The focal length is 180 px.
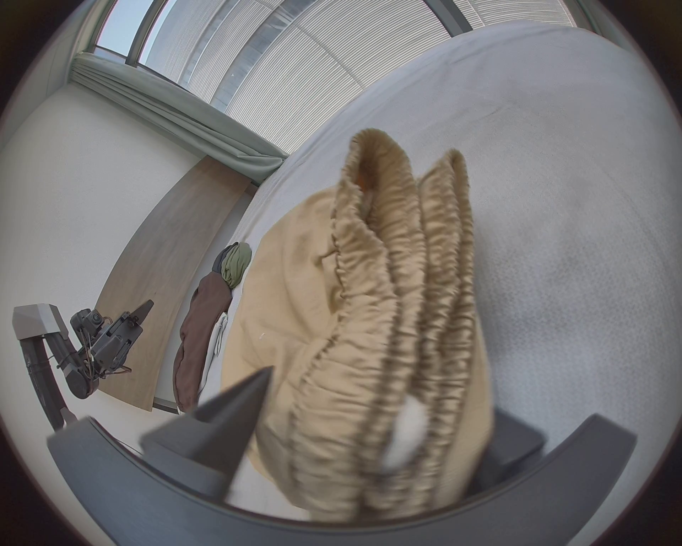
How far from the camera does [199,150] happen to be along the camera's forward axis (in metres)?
0.914

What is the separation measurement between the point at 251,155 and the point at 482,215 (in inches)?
52.83

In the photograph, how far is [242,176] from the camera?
1.151m

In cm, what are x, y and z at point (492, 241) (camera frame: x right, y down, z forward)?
(7.1, -1.5, 7.0)

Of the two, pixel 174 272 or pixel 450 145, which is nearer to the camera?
pixel 450 145

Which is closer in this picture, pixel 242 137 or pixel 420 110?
pixel 420 110

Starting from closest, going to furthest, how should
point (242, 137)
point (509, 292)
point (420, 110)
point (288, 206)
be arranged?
point (509, 292)
point (420, 110)
point (288, 206)
point (242, 137)

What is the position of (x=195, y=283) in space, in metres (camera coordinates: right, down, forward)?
(-0.730, 0.048, 0.782)

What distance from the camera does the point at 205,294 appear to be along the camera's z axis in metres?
0.423

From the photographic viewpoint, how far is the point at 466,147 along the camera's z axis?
0.101m

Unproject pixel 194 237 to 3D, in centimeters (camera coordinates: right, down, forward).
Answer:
(-78.7, -19.6, 83.1)

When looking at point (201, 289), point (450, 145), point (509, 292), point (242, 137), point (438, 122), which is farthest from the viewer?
point (242, 137)

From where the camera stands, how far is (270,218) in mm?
419

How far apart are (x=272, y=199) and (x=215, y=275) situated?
288 mm

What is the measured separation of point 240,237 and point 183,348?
41.5cm

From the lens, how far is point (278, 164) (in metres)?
1.045

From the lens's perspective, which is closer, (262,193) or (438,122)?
(438,122)

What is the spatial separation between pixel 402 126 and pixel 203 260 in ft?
3.432

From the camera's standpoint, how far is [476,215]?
8.1cm

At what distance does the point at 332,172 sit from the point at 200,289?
19.35 inches

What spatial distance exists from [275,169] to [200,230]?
60.3cm

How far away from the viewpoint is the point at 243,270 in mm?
388

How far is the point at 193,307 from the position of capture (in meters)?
0.427
